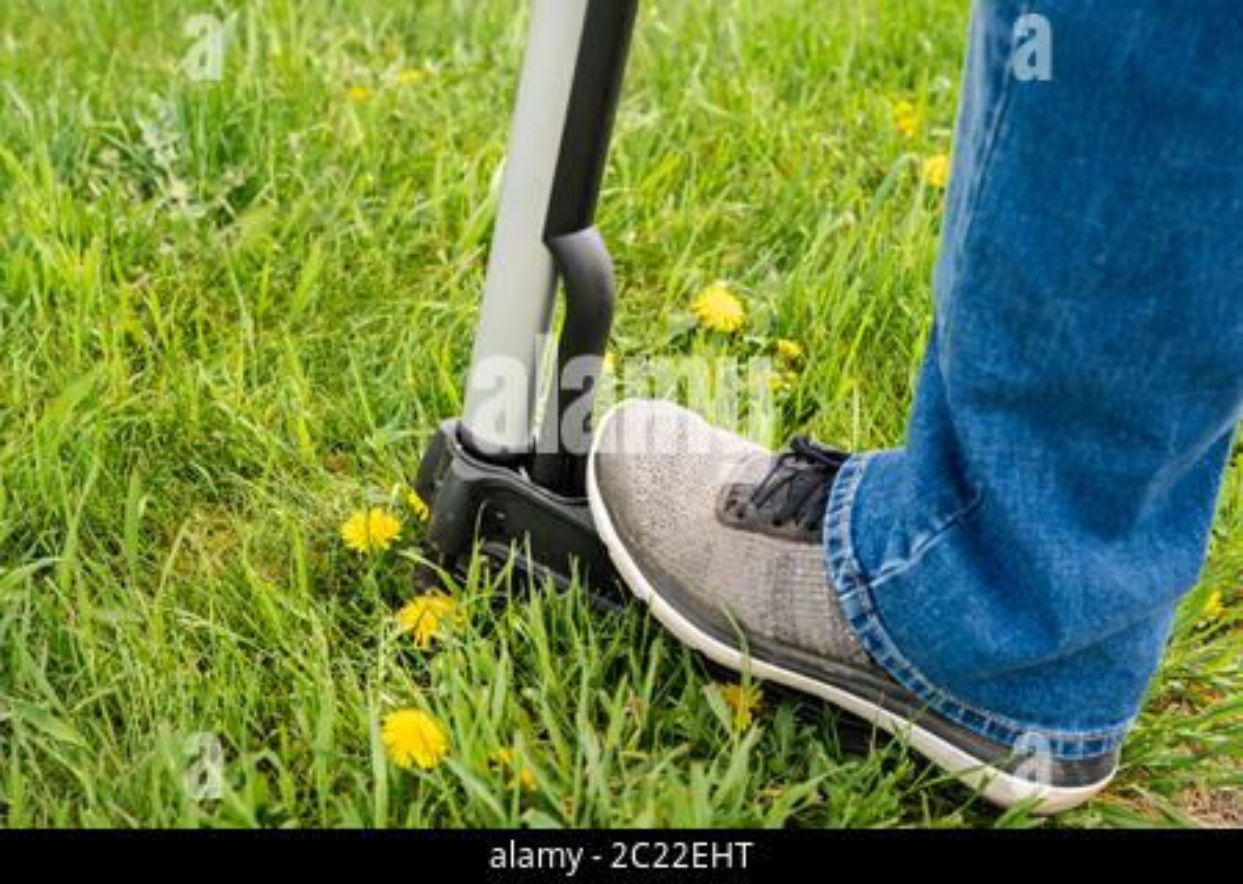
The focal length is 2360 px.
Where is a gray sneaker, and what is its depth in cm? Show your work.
Location: (777, 584)
Endpoints: (600, 435), (1059, 810)
Size in the image = sqrt((1059 - 600)^2 + (810 - 435)^2) = 593 px
True size: about 28.2 cm
Distance from the camera = focal length * true size / size in the image = 2360 * 28.2 / 593 = 112.2 cm
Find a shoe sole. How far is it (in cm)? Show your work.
Location: (835, 694)
Endpoints: (592, 517), (1062, 810)
Size in the image = sqrt((1062 - 592)^2 + (810 - 517)^2) = 554 px
True size: about 25.3 cm
Distance from the camera = focal length * true size / size in the image = 2360 * 25.3 / 554 = 107.8 cm
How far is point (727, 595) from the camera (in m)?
1.12
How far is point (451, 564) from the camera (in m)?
1.18
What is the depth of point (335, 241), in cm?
146.9
